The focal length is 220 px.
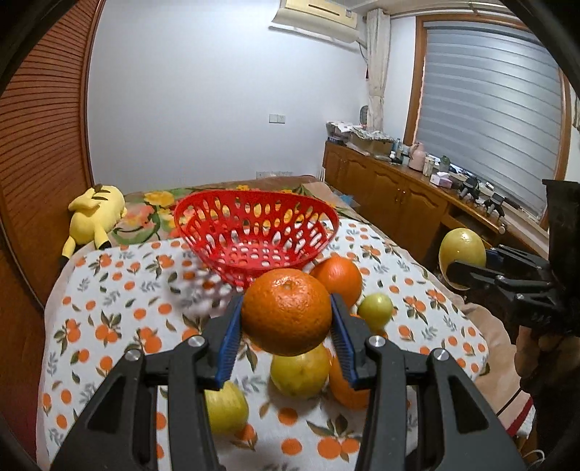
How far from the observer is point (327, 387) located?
0.213m

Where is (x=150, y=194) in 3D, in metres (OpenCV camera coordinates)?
(-0.865, -0.289, 1.187)

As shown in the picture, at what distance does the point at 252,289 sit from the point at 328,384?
0.628 feet

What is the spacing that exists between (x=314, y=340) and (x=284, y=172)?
2.412m

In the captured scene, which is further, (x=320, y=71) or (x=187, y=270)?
(x=320, y=71)

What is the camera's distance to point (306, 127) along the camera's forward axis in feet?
7.101

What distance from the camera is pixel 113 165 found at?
1550 millimetres

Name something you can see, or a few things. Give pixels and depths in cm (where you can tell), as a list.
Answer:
- yellow plush toy (94, 213)
- orange-print cloth (108, 318): 23.0 cm
- tangerine (286, 312): 9.4 cm
- red basket (255, 235): 43.6 cm
- small green fruit (375, 309): 26.5 cm

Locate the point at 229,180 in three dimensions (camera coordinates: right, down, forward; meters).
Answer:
(-0.604, -0.617, 2.178)

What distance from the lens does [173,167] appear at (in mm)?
1860

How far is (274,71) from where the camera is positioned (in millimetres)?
1699

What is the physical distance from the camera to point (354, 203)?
1975 millimetres

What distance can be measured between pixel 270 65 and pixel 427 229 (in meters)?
1.986

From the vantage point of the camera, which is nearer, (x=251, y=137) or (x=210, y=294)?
(x=210, y=294)

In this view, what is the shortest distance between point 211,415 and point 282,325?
12.9cm

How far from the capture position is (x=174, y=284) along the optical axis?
31.6 cm

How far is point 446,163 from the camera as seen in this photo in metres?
1.358

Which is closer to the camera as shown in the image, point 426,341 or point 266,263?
point 426,341
